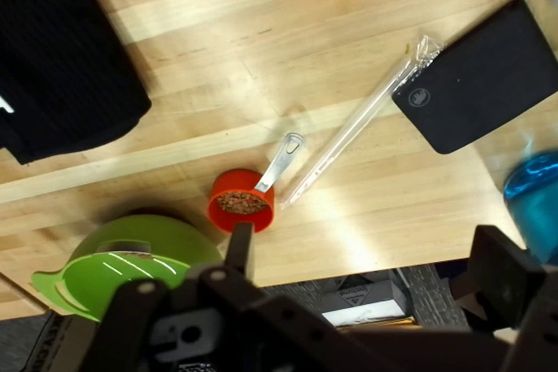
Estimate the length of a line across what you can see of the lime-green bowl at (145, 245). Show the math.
Physical size ≈ 20.5 cm
Edge pixels: (46, 297), (197, 230)
Size in the image = √((197 − 46)² + (297 − 230)²) = 165 px
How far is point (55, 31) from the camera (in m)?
0.312
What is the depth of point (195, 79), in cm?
36.1
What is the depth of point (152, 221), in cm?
44.4
